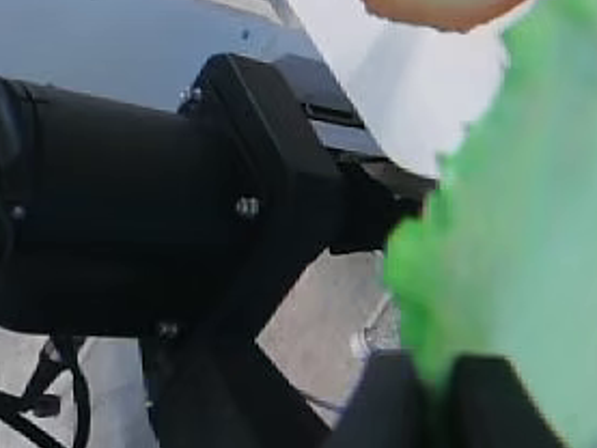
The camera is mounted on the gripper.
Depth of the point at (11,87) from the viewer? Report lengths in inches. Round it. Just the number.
16
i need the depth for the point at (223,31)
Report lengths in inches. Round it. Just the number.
41
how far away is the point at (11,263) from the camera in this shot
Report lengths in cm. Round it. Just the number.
40
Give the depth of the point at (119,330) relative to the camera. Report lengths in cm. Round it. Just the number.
46
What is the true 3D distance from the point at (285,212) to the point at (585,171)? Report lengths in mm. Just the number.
295
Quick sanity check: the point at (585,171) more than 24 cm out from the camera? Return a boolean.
False
